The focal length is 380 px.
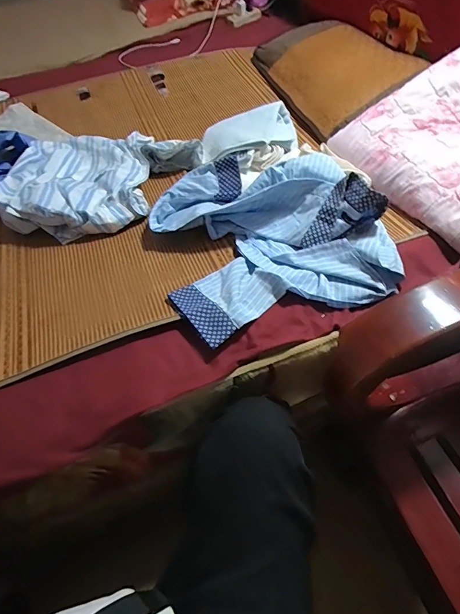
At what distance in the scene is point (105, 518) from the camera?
0.664 m

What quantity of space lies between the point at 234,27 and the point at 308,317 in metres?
1.353

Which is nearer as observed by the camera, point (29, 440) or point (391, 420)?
point (29, 440)

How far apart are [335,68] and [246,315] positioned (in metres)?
0.791

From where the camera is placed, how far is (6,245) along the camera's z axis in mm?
748

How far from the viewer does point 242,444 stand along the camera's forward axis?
46.3 cm

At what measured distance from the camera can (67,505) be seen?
616 millimetres

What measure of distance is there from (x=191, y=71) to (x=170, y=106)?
0.452ft

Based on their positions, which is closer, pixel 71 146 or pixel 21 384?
pixel 21 384

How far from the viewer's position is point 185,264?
685mm

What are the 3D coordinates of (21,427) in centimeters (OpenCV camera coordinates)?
(-27.2, 15.7, 51.3)

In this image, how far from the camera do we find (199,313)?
580 mm

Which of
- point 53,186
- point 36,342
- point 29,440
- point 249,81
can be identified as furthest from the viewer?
point 249,81

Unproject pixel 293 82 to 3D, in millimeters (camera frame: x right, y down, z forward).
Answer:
(175, -612, 1020)

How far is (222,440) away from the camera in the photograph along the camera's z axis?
18.61 inches

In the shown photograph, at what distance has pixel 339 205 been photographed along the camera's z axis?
61.2 centimetres

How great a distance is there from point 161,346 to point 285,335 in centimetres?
18.4

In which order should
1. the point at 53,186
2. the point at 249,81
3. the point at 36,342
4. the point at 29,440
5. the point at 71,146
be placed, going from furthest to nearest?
the point at 249,81 > the point at 71,146 > the point at 53,186 > the point at 36,342 > the point at 29,440

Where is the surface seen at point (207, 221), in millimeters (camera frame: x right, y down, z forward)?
(-40, -157, 701)

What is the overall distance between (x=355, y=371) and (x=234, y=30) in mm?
1485

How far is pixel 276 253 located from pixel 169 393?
0.938ft

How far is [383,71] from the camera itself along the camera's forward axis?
3.080ft

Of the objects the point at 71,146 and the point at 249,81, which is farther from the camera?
the point at 249,81
